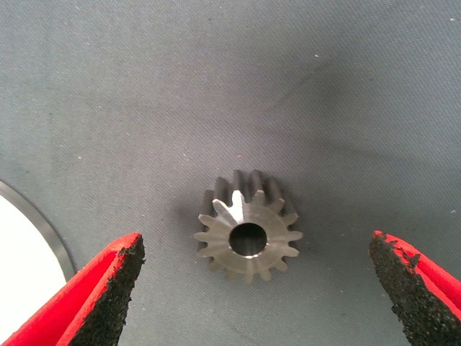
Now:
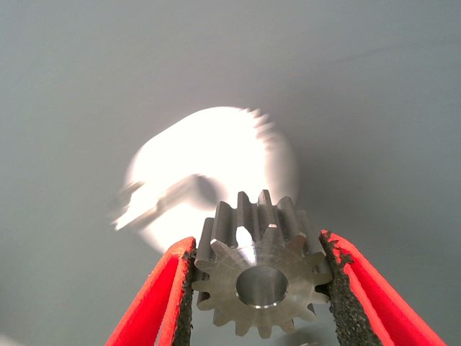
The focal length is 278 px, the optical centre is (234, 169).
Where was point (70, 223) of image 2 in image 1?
out of view
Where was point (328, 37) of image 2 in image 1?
out of view
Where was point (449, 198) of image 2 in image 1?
[366, 165]
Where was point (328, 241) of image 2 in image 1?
on the gripper
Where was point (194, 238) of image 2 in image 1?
on the gripper
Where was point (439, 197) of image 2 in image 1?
[348, 167]
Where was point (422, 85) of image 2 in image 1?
out of view
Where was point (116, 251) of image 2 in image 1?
out of view
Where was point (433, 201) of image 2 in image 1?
[340, 179]
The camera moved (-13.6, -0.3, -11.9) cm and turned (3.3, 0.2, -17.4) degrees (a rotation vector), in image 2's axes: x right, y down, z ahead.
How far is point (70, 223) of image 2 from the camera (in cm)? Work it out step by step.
Match in image 1: out of view, so can't triangulate
Depth by eye ≈ 25.1 cm
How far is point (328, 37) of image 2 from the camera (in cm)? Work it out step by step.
Match in image 1: out of view, so can't triangulate
Depth by eye ≈ 22.6 cm
